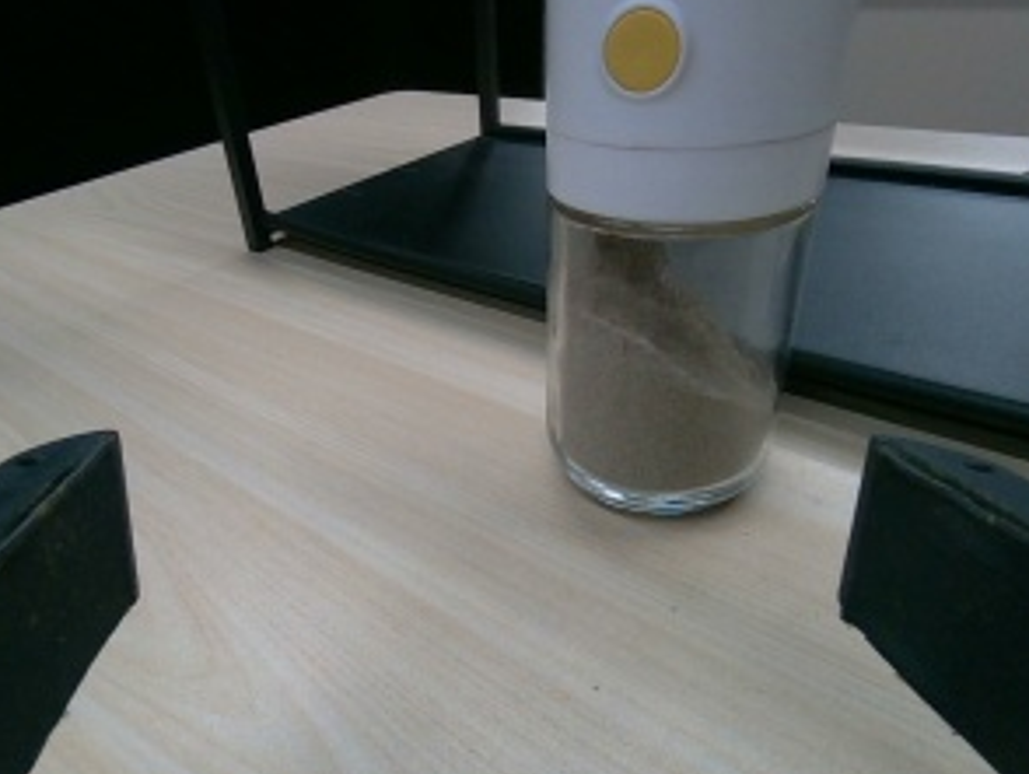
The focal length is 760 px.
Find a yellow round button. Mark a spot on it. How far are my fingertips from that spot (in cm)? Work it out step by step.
Where the fingertips would meet: pixel (475, 450), depth ≈ 11.2 cm
Yellow round button: pixel (645, 43), depth ≈ 13.3 cm
Forward = object depth - fingertip depth = 13.3 - 11.2 = 2.1 cm
Right of the fingertips ≈ 3.2 cm
Down from the fingertips ≈ -7.0 cm
Total distance = √(forward² + right² + down²) = √(2.1² + 3.2² + (-7.0)²) = 8.0 cm
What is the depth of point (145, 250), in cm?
38.3
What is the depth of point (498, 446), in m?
0.223
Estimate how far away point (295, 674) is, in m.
0.160
